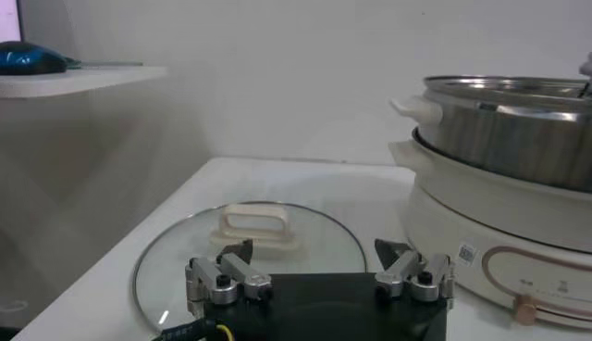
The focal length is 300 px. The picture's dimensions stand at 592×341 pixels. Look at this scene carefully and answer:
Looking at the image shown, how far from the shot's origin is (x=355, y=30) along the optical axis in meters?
0.620

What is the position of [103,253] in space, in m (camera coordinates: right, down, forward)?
(-0.583, 0.238, 0.897)

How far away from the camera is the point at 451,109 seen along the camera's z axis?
31.1cm

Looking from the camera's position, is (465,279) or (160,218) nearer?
(465,279)

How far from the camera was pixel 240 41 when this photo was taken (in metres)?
0.650

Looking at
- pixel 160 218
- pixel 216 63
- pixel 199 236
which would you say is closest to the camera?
pixel 199 236

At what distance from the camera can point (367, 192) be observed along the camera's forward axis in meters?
0.583

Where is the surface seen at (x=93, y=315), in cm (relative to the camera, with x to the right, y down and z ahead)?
(-20.8, 14.4, 30.5)

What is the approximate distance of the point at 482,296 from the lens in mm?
321

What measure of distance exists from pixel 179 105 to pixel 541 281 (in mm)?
716

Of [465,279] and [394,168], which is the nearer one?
[465,279]

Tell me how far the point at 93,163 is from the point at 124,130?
0.137 meters

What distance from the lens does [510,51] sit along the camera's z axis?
1.982 feet

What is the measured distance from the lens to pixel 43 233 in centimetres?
88.6

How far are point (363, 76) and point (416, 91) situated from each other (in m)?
0.118

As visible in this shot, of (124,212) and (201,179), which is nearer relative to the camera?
(201,179)

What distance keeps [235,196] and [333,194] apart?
0.594 feet

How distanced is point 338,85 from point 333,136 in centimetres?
11.4

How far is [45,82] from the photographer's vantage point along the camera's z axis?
331mm

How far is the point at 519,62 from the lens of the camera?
24.02 inches

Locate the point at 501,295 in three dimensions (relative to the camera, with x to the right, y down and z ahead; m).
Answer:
(0.206, 0.123, 0.305)

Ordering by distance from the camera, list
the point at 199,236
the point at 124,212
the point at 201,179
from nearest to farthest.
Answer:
the point at 199,236 < the point at 201,179 < the point at 124,212

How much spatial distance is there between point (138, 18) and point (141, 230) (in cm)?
48.0
